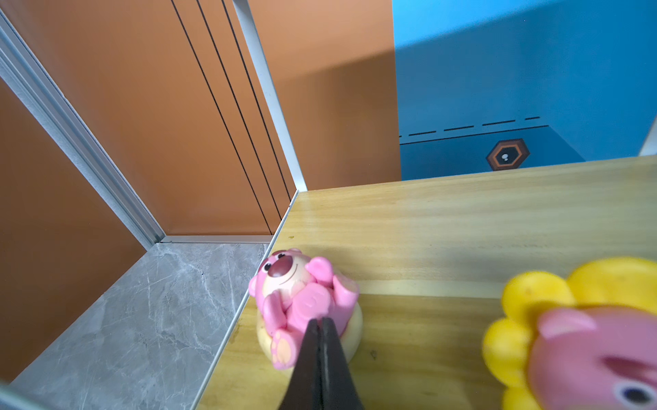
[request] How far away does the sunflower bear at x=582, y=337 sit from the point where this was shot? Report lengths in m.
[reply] 0.06
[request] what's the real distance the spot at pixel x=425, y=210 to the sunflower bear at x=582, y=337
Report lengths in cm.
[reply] 13
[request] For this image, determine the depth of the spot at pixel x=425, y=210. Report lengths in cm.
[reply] 18
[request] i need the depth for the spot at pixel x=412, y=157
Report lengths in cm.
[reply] 34
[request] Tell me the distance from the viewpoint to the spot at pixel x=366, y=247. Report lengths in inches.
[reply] 7
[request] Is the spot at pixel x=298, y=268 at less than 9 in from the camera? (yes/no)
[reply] yes
